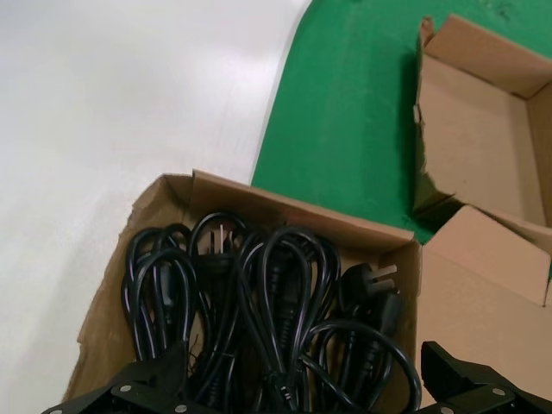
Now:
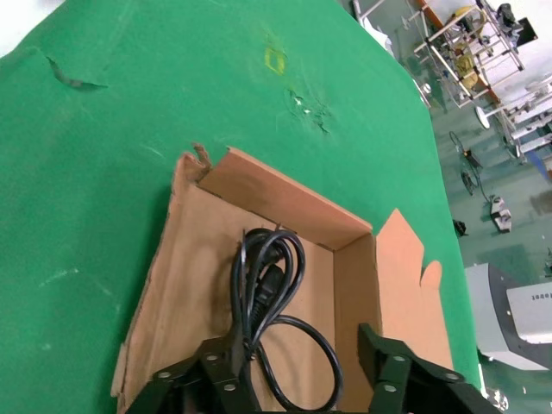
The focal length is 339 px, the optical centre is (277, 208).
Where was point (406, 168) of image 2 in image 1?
out of view
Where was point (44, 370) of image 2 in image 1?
[370, 129]
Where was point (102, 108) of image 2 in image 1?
[362, 13]
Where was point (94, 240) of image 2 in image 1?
[376, 77]
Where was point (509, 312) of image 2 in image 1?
out of view
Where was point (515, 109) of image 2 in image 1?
out of view
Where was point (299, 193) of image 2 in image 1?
[499, 42]
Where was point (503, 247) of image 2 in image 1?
out of view
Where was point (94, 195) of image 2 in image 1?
[370, 56]
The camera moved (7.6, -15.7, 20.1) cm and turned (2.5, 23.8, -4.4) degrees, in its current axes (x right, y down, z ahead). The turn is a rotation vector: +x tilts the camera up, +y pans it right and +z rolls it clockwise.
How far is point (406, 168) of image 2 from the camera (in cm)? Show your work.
Same point in image 1: out of view, so can't triangulate
Depth ≈ 58.4 cm
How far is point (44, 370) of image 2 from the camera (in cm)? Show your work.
Same point in image 1: (370, 129)
Lens distortion: small
Corrected for the turn = (370, 129) rotated by (-2.5, -23.8, 4.4) degrees = (232, 148)
Shift in y = 148 − 370 = -222 px
Pixels from centre = 148 − 208 = -60 px
Depth = (focal length × move down − pixels from centre × move ahead) ÷ shift = (339 × (-15.7) − (-60) × 20.1) ÷ (-222) = (-5322.3 − (-1206)) ÷ (-222) = -4116.3 ÷ (-222) = 18.5 cm
